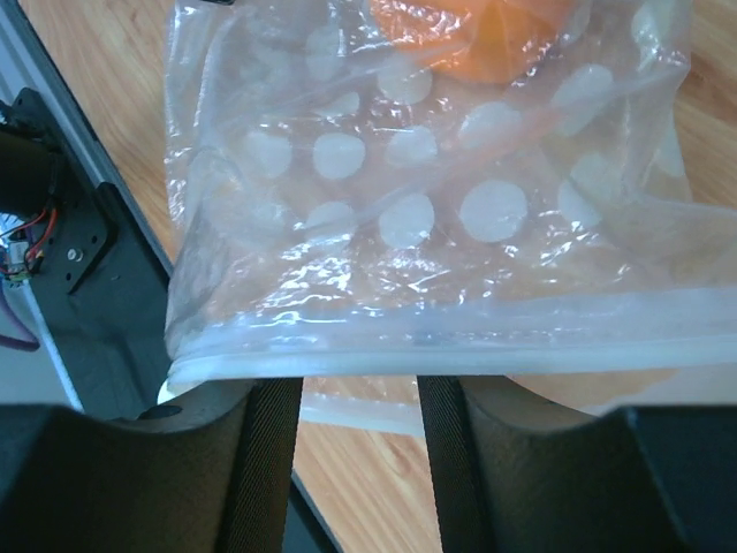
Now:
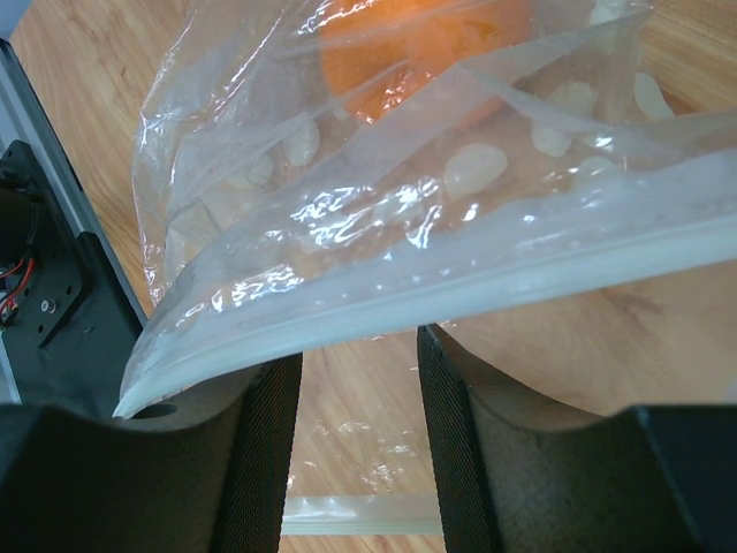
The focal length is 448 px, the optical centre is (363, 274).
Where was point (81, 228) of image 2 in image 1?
[100, 179]
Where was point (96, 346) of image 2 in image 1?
[124, 292]
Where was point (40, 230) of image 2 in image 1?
[60, 181]
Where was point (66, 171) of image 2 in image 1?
[79, 120]
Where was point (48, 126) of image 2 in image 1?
[57, 73]
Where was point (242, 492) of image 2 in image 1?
on the gripper
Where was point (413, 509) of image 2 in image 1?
hidden
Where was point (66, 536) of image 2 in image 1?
on the gripper
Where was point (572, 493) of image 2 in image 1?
on the gripper
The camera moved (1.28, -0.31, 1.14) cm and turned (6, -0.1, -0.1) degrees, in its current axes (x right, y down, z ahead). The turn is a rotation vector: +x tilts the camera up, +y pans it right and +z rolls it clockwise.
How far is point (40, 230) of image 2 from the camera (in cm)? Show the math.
Match in image 1: (60, 181)
Lens distortion: small
Corrected for the turn = (60, 181) rotated by (-6, 0.1, 0.1) degrees = (66, 229)
Parallax in x = 66 - 40 = 26 px
Pixels from centre = 66 - 363 = -297 px
Depth = (focal length * move right - pixels from centre * move ahead) / parallax = (448 * 1.28 - (-297) * 1.14) / 26 = (573.44 - (-338.58)) / 26 = 912.02 / 26 = 35.1 cm
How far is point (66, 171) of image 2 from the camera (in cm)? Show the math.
Match in image 1: (79, 120)
Lens distortion: small
Corrected for the turn = (79, 120) rotated by (-6, 0.1, 0.1) degrees = (89, 170)
Parallax in x = 89 - 66 = 23 px
Pixels from centre = 89 - 363 = -274 px
Depth = (focal length * move right - pixels from centre * move ahead) / parallax = (448 * 1.28 - (-274) * 1.14) / 23 = (573.44 - (-312.36)) / 23 = 885.8 / 23 = 38.5 cm
